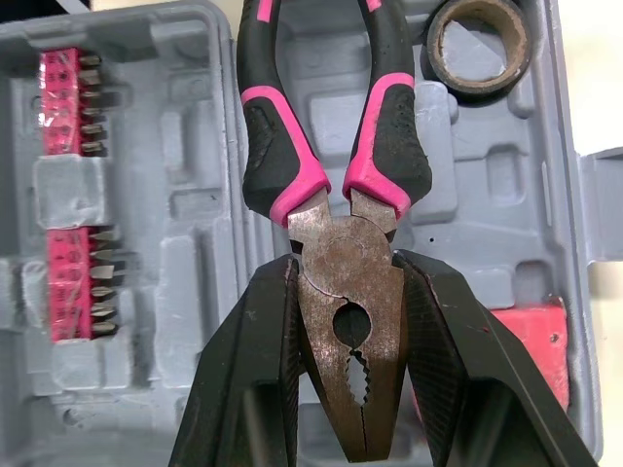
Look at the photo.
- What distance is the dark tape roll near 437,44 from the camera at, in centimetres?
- 15.3 cm.
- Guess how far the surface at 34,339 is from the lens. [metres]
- 0.163 m.
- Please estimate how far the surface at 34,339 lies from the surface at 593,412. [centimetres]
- 22.4 cm.
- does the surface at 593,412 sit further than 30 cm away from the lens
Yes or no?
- No.
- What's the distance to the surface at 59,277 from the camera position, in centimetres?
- 15.6 cm.
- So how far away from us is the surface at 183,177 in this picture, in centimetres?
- 16.3 cm.
